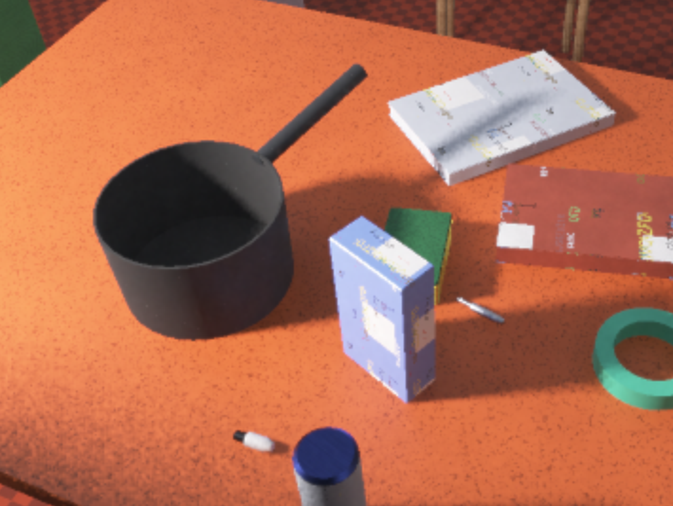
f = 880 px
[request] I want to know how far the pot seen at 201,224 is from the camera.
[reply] About 1072 mm.
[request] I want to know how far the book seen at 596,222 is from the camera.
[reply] About 986 mm.
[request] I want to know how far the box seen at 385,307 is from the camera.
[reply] About 789 mm.
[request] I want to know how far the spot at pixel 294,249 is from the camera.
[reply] About 1035 mm.
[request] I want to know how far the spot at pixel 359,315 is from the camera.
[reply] About 841 mm.
